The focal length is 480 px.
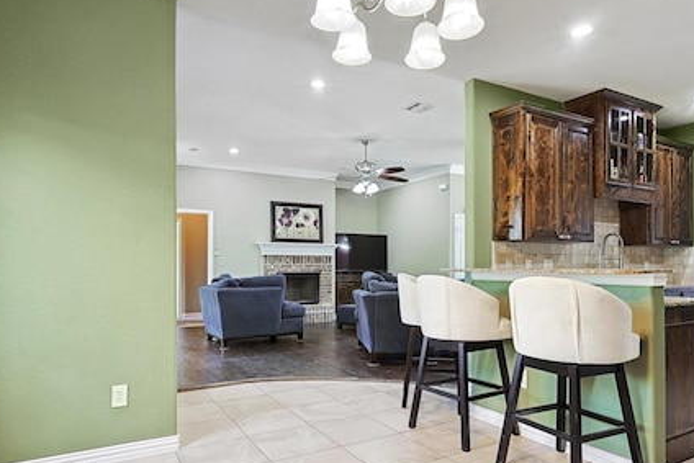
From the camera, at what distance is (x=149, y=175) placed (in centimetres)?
267

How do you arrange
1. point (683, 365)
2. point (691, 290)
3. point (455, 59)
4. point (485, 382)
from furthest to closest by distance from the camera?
point (691, 290), point (455, 59), point (485, 382), point (683, 365)

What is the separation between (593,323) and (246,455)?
1.90 m

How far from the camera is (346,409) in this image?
3.35m

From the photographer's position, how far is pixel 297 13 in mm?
3159

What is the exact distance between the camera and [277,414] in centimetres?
323

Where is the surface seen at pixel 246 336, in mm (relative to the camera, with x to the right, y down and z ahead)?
(-1260, 1323, 5878)

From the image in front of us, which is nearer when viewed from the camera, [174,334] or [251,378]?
[174,334]

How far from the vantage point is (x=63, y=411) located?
2371 millimetres

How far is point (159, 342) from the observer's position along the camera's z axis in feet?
8.65

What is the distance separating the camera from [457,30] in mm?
2132

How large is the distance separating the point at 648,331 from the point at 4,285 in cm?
315

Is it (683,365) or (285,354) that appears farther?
(285,354)

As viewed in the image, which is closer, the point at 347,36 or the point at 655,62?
the point at 347,36

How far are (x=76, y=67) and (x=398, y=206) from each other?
798 cm

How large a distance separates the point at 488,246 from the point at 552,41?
1635mm

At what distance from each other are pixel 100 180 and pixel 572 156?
376 centimetres

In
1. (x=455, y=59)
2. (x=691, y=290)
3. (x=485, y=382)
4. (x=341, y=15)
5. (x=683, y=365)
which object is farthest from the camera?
(x=691, y=290)

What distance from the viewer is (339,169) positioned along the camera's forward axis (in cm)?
874

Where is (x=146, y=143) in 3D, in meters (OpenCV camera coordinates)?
(-1.10, -0.48, 2.68)

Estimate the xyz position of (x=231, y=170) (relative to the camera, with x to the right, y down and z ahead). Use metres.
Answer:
(-2.03, -1.03, 8.50)

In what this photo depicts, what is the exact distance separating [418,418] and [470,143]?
234cm

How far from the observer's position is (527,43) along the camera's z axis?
3.51m
